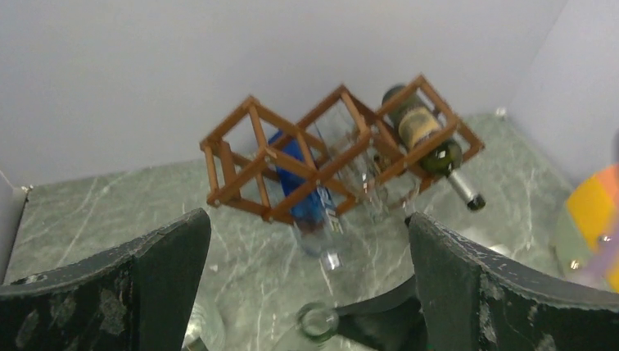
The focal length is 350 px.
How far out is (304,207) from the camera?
60.0cm

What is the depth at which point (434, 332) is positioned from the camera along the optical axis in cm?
11.4

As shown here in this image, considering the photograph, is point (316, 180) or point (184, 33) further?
point (184, 33)

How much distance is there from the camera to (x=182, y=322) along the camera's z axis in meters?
0.121

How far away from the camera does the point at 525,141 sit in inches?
34.54

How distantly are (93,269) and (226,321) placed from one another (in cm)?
52.4

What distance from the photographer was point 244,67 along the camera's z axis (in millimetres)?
671

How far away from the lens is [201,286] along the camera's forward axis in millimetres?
593

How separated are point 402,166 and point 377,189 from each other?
61 mm

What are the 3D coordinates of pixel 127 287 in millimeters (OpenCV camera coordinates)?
(-44, 27, 87)

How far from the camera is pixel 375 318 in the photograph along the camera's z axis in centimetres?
24.6

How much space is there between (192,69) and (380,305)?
55.6cm

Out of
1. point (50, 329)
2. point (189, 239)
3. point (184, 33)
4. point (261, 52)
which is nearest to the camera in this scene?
point (50, 329)

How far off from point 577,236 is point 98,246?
0.833 m

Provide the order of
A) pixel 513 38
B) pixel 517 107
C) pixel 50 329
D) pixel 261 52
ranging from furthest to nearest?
pixel 517 107 → pixel 513 38 → pixel 261 52 → pixel 50 329

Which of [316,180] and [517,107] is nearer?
[316,180]

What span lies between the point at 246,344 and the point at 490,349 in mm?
525

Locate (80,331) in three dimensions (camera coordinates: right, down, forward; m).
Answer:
(-0.045, 0.031, 0.071)

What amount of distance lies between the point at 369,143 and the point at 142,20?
0.408m

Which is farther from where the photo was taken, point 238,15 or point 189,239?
point 238,15

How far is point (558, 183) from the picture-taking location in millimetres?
784

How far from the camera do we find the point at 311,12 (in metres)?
0.629

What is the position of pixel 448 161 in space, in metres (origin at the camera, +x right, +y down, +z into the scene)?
(0.235, -0.024, 0.587)
